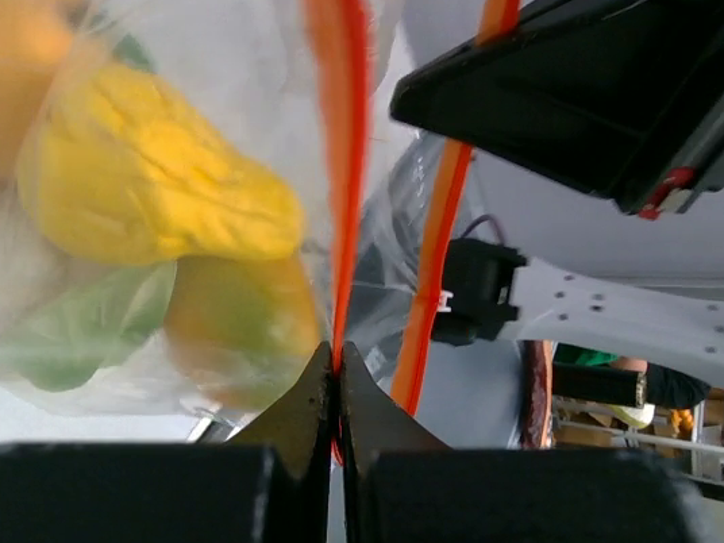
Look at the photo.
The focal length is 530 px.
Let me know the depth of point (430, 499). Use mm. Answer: The depth is 32mm.
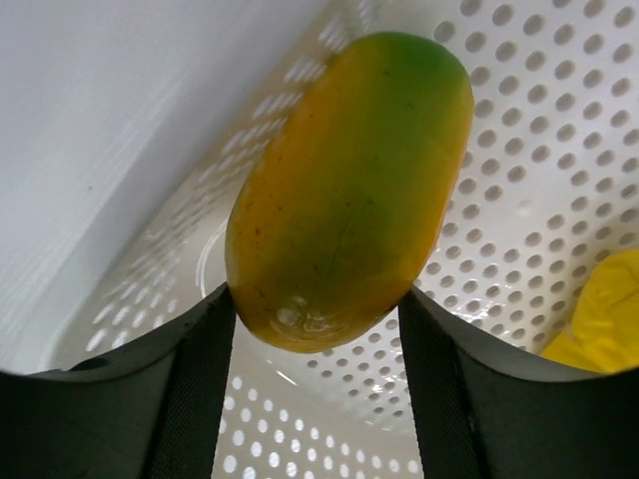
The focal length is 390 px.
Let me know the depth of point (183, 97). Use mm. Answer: The depth is 150mm.
